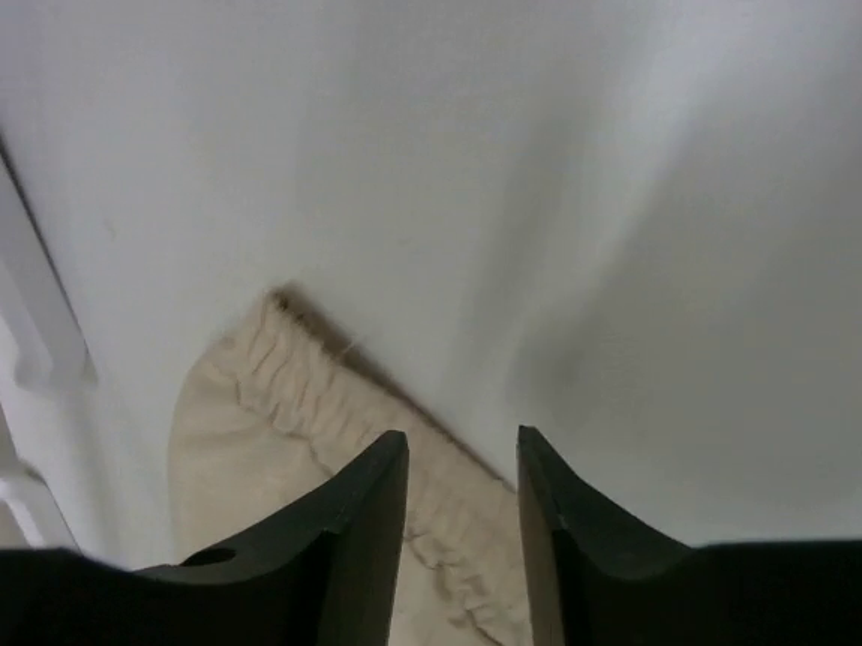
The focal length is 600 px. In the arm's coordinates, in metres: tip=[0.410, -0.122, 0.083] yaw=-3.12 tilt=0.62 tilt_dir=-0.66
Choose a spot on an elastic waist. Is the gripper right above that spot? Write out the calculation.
Elastic waist: at (436, 525)
Spot straight below the gripper: (545, 354)
Error right in the picture ≈ -0.047 m
Error up in the picture ≈ -0.095 m
Picture right, in the arm's axes = (cos(yaw), sin(yaw)) = (cos(-3.12), sin(-3.12)) = (-1.000, -0.022)
Picture up, in the arm's axes = (-sin(yaw), cos(yaw)) = (0.022, -1.000)
Move = error right × picture right + error up × picture up = -0.047 × (-1.000, -0.022) + (-0.095) × (0.022, -1.000) = (0.045, 0.096) m
Goal = tip + move = (0.410, -0.122) + (0.045, 0.096) = (0.455, -0.026) m
Distance to move = √(0.045² + 0.096²) = 0.106 m
Lined up (within 0.02 m)? 0.106 ≥ 0.02, so no
